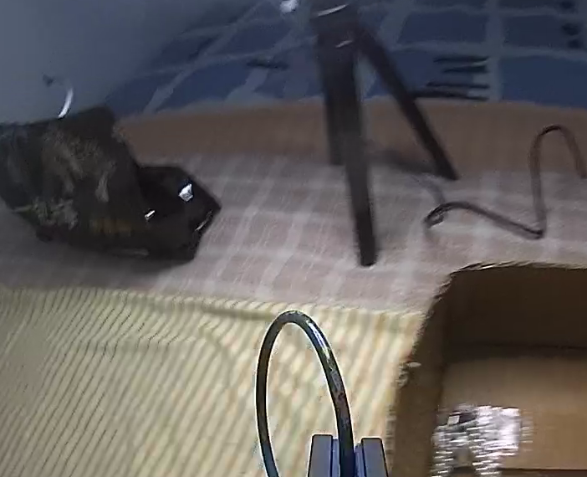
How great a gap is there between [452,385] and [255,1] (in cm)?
91.1

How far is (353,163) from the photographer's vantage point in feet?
1.16

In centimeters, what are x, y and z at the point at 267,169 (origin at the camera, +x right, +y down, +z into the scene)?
(-2.5, -6.5, 48.2)

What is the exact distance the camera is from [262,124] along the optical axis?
54.3 cm

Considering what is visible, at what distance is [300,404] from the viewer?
296 millimetres

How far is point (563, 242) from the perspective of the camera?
0.33 meters

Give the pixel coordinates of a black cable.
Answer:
(538, 202)

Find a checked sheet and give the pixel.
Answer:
(266,227)

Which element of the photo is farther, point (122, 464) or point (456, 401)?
point (122, 464)

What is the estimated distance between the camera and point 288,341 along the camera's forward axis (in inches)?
12.93

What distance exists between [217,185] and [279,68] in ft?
0.83

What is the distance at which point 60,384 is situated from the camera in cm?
36.1

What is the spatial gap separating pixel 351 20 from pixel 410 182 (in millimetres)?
155

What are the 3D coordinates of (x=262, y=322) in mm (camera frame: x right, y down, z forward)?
(-22, 57, 347)

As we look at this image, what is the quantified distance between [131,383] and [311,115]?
0.32 metres

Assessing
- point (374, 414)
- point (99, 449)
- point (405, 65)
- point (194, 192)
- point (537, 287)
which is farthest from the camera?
point (405, 65)

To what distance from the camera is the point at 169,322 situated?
373mm

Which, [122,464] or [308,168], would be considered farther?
[308,168]

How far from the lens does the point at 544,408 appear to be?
0.24m
